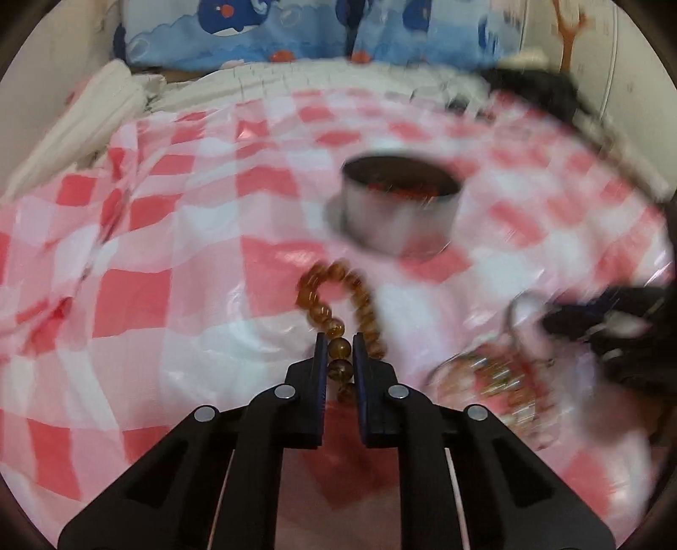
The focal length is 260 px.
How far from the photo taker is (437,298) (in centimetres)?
16.3

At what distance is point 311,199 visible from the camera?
22.5 cm

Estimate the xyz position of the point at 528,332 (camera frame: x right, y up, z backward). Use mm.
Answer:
(133, -39, -142)

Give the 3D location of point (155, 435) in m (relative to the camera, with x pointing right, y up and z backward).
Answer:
(-0.086, -0.076, -0.084)

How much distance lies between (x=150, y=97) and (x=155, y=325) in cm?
78.3

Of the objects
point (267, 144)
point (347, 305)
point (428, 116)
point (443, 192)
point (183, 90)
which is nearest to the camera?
point (347, 305)

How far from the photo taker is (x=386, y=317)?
143 millimetres

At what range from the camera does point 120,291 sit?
0.414ft

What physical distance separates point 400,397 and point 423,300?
0.10 meters

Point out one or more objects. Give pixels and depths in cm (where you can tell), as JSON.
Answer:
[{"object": "metal tin", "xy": [400, 211], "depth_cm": 16.4}, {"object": "amber bead bracelet", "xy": [338, 305]}]

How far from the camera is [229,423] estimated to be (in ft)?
0.21

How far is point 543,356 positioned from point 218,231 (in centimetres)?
23.7

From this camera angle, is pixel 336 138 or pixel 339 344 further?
pixel 336 138

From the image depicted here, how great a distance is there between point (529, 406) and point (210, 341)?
0.18m

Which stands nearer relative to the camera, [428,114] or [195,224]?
[195,224]

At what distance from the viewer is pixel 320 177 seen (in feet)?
0.82

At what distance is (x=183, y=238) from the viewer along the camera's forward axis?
160 millimetres

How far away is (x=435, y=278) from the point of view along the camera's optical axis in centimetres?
17.7
